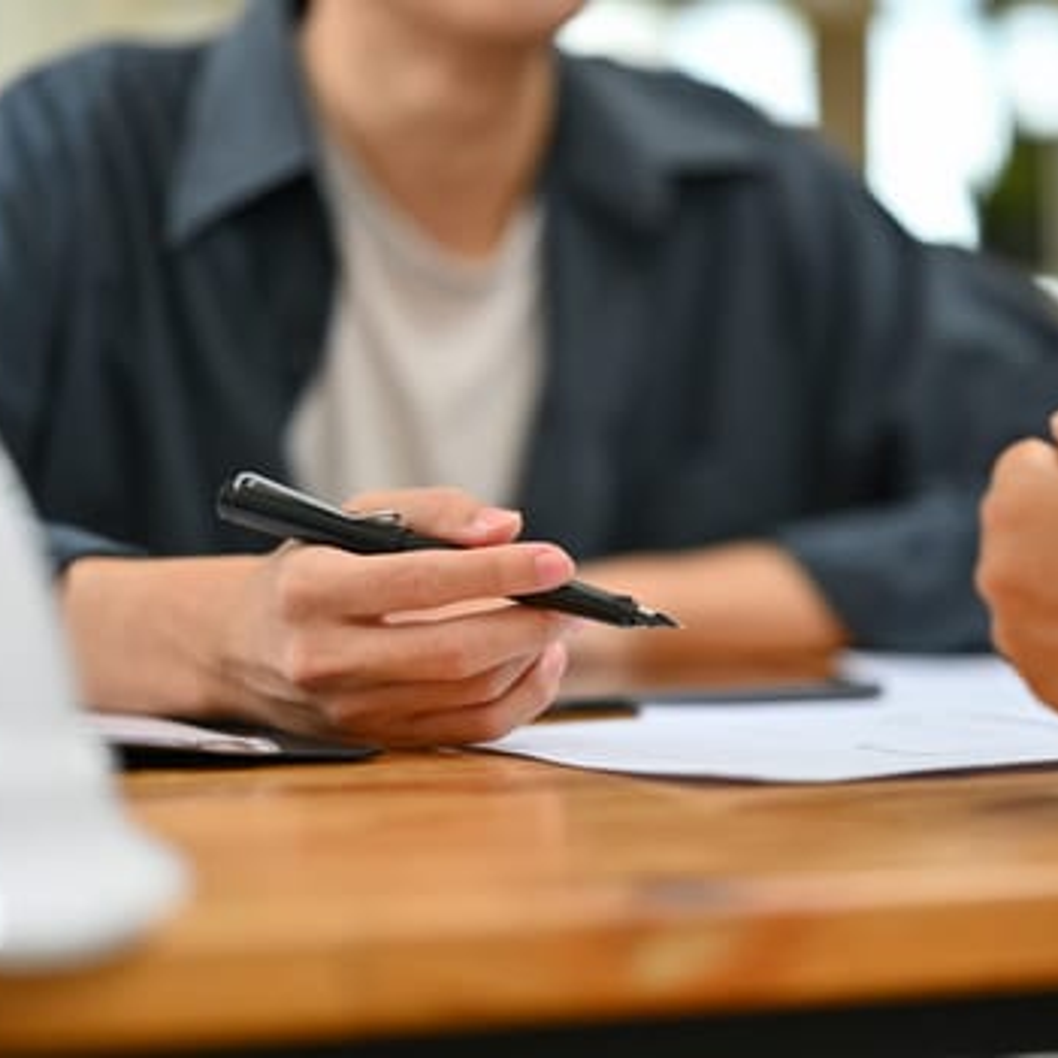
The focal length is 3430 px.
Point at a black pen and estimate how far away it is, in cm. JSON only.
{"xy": [391, 539], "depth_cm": 104.0}
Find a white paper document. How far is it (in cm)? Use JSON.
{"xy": [847, 730], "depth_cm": 111.5}
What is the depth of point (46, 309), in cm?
159.2
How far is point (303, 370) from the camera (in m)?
1.670
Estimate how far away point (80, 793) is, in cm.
76.5
